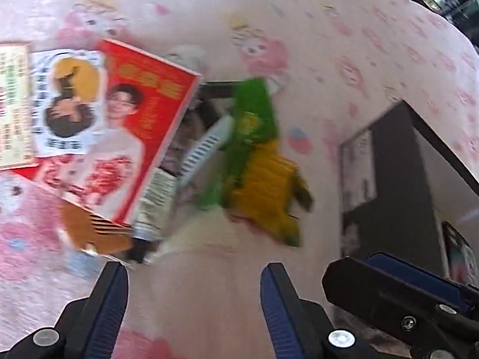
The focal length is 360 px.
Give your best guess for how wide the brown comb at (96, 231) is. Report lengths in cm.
It measures about 2.5 cm.
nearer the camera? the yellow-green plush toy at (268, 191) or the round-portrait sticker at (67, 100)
The round-portrait sticker, I think.
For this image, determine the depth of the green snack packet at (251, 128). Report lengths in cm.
It's about 28.9 cm away.
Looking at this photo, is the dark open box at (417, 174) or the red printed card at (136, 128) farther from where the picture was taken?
The dark open box is farther.
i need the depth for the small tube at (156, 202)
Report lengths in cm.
Looks like 25.5 cm.
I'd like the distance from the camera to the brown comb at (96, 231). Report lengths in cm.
22.5 cm from the camera.
